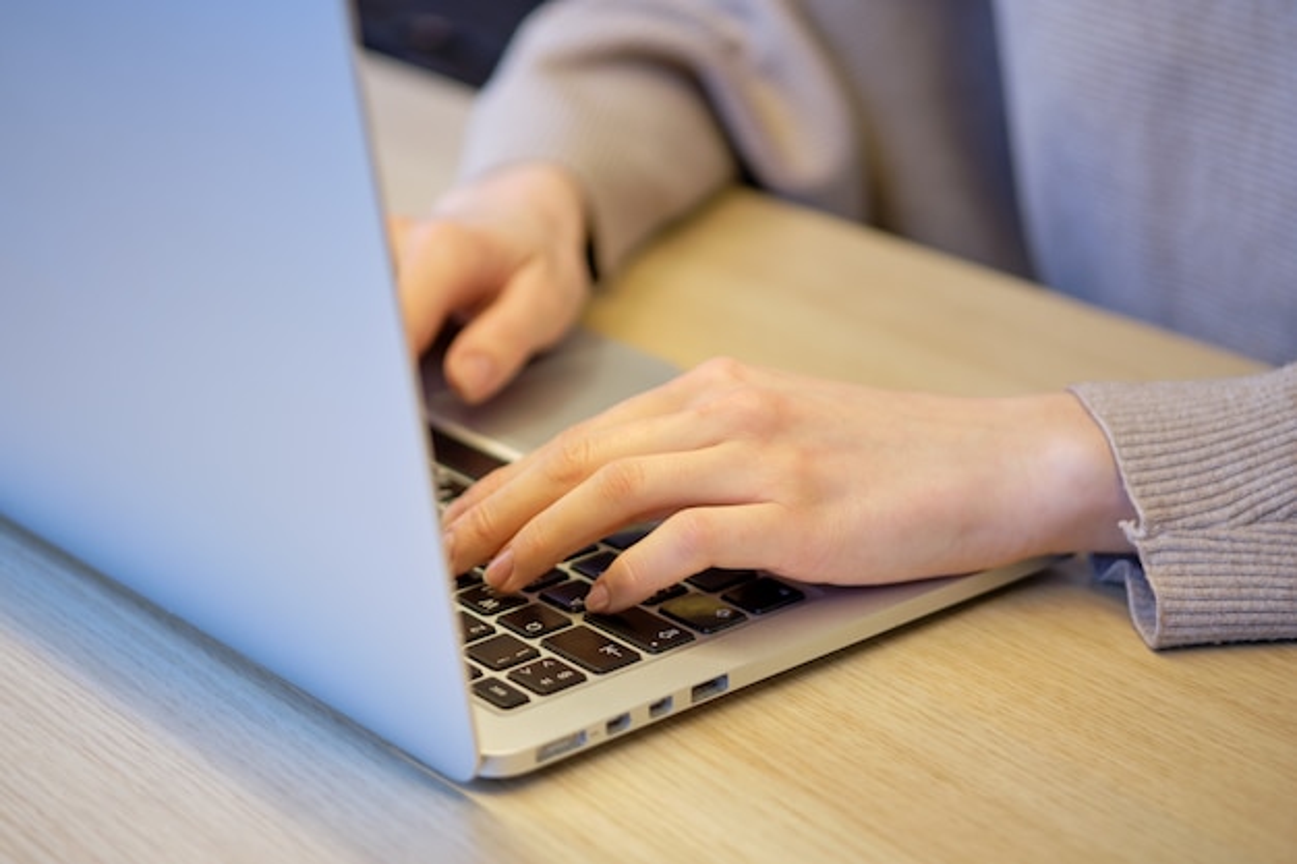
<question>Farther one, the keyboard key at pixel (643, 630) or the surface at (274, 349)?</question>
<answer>The keyboard key at pixel (643, 630) is further.</answer>
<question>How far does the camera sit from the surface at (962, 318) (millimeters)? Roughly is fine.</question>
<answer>Approximately 896 millimeters.</answer>
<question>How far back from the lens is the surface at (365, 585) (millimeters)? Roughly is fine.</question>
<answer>Maybe 587 millimeters.</answer>
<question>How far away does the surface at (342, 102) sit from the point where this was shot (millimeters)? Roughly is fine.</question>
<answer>Somewhere near 540 millimeters.</answer>
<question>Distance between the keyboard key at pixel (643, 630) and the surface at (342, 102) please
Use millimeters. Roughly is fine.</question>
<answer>Somewhere around 181 millimeters.</answer>
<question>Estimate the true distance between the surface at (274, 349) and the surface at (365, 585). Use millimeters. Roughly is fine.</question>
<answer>Roughly 57 millimeters.</answer>
